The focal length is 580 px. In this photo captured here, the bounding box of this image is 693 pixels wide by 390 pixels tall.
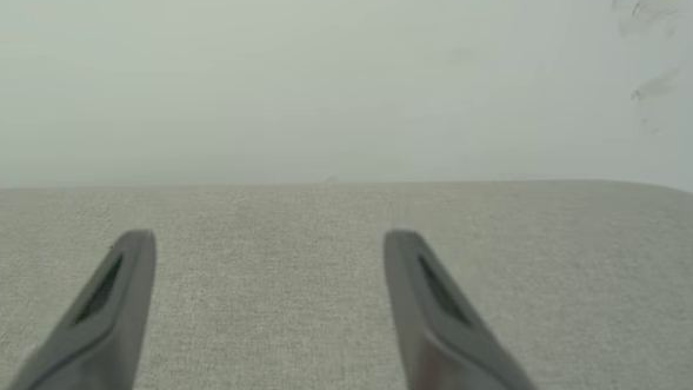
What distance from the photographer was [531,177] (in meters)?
0.735

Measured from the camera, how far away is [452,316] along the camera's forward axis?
0.088 metres

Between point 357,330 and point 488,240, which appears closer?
point 357,330

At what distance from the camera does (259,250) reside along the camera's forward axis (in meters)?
0.420

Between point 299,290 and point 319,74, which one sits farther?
point 319,74

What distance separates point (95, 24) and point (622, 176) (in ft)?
2.106

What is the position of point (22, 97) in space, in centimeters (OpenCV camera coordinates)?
(-39.7, -12.2, 66.6)

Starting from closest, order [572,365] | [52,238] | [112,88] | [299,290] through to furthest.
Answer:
[572,365] < [299,290] < [52,238] < [112,88]

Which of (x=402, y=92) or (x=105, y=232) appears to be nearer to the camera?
(x=105, y=232)

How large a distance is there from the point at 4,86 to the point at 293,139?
36.1cm

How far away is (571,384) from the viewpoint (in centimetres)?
32.2

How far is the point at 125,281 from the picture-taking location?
0.087 m

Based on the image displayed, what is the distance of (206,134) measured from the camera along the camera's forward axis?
0.697m

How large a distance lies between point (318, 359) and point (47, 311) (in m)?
0.181

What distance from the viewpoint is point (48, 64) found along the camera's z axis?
0.647 meters

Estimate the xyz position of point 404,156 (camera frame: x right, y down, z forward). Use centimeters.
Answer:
(6.7, -4.7, 71.8)

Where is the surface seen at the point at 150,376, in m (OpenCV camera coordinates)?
(-0.109, 0.101, 0.307)

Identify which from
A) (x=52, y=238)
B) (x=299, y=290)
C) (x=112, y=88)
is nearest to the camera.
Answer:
(x=299, y=290)

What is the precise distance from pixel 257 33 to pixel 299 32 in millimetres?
47

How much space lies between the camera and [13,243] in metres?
0.424

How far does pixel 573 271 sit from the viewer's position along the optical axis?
1.345 ft

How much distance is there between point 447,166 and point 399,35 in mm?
171

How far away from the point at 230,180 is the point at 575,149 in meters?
0.414
